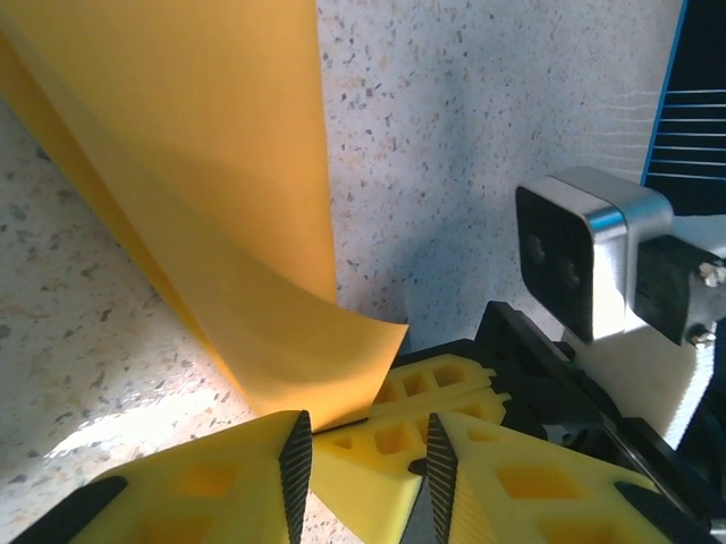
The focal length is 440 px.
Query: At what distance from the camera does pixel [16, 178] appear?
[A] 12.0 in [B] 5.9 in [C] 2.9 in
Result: C
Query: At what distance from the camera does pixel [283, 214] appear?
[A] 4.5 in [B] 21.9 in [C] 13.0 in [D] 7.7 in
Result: A
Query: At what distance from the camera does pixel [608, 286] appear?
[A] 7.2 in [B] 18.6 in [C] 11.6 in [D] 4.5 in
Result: D
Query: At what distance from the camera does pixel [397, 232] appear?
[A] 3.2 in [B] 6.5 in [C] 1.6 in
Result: B
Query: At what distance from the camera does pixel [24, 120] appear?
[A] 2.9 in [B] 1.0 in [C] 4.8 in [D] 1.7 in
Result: A
